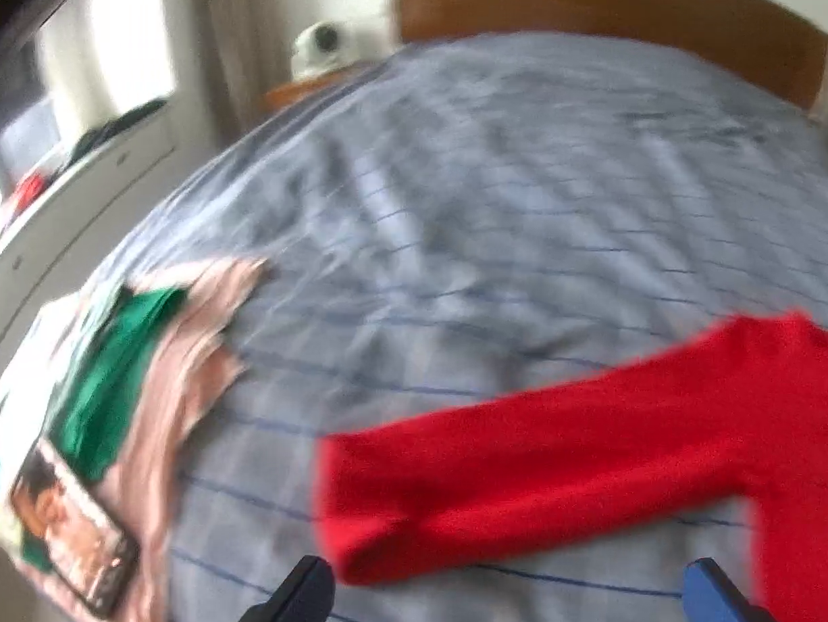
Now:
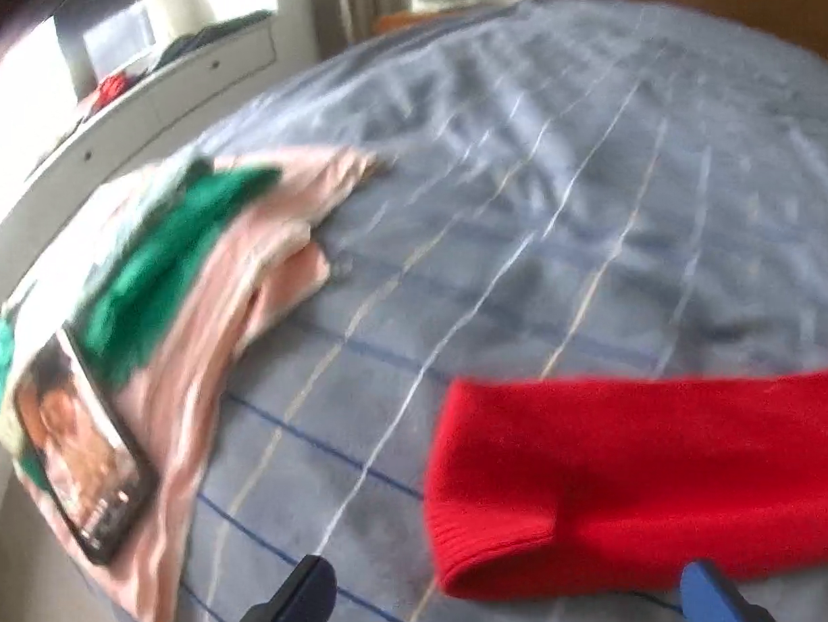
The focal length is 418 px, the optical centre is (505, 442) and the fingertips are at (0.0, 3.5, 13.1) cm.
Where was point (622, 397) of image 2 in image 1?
[447, 424]
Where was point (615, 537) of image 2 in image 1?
[452, 526]
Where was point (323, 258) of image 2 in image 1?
[231, 359]
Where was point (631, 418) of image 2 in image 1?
[459, 437]
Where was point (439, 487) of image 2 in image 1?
[326, 512]
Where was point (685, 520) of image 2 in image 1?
[510, 505]
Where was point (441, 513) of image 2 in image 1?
[330, 529]
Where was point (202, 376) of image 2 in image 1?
[159, 463]
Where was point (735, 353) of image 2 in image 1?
[553, 365]
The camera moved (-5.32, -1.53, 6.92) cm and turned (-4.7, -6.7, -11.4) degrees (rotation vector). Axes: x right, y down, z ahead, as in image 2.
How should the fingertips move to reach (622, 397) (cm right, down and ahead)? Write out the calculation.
In image 1: (447, 424)
Lens distortion: small
Without the rotation = (447, 424) rotated by (4.7, 6.7, 11.4) degrees = (504, 384)
Parallax in x = 504 − 622 = -118 px
Pixels from centre = 504 − 505 = -1 px
Depth = (focal length × move right − pixels from centre × move ahead) / parallax = (418 × (-5.32) − (-1) × 6.92) / (-118) = (-2223.76 − (-6.92)) / (-118) = -2216.84 / (-118) = 18.8 cm
Right of the camera ≈ 5.4 cm
Down from the camera ≈ -2.1 cm
From the fingertips = (right, down, depth) − fingertips = (5.4, -2.1, 18.8) − (0.0, 3.5, 13.1) = (5.4, -5.6, 5.7) cm
Would the fingertips close on that exact spot? no
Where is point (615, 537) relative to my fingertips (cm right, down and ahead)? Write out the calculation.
In image 1: (452, 526)
Lens distortion: small
Without the rotation = (452, 526) rotated by (4.7, 6.7, 11.4) degrees = (489, 483)
Parallax in x = 489 − 615 = -126 px
Pixels from centre = 489 − 505 = -16 px
Depth = (focal length × move right − pixels from centre × move ahead) / parallax = (418 × (-5.32) − (-16) × 6.92) / (-126) = (-2223.76 − (-110.72)) / (-126) = -2113.04 / (-126) = 16.8 cm
Right of the camera ≈ 4.6 cm
Down from the camera ≈ 3.9 cm
From the fingertips = (right, down, depth) − fingertips = (4.6, 3.9, 16.8) − (0.0, 3.5, 13.1) = (4.6, 0.4, 3.7) cm
Would the fingertips close on that exact spot? no
